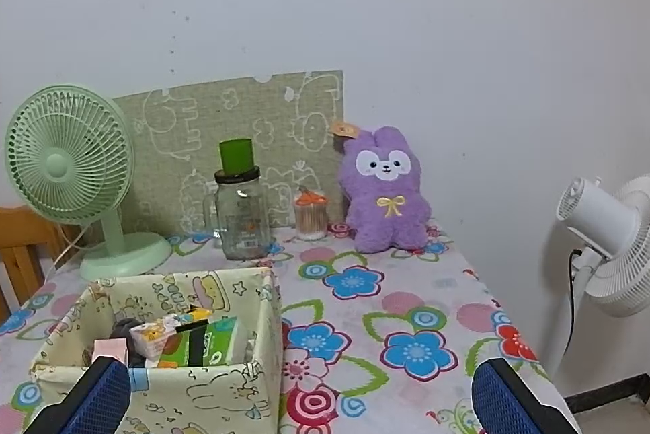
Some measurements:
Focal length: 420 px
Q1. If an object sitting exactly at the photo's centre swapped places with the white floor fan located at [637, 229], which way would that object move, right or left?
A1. right

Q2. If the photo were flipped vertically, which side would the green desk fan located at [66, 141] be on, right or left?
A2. left

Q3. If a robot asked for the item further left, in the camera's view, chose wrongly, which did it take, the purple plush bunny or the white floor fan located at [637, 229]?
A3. the white floor fan

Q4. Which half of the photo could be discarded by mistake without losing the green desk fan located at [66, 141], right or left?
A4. right

